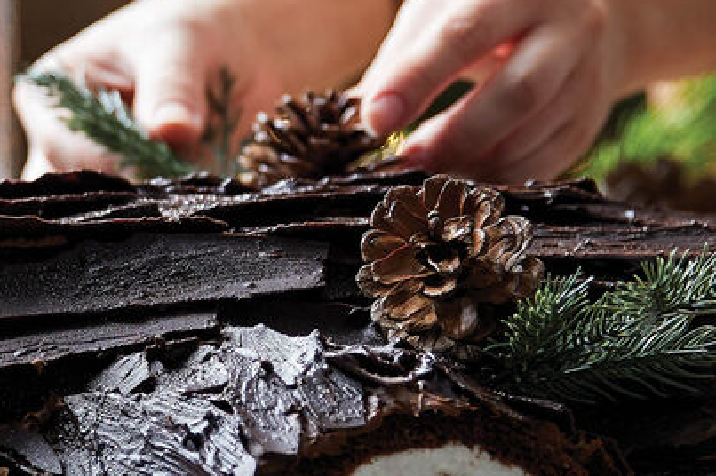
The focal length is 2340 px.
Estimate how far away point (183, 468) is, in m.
0.707
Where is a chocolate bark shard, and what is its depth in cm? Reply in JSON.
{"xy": [68, 276], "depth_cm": 76.8}
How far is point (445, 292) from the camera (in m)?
0.738
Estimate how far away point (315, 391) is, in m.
0.713
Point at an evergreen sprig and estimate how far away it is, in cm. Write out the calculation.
Position in the image: (109, 125)
Opposite edges: (31, 71), (185, 174)
Span in the image = sqrt((185 - 31)**2 + (174 - 71)**2) = 185 px
Actual span ~ 7.5 cm
Depth = focal length * actual span / span in the image = 2340 * 7.5 / 185 = 94.9 cm
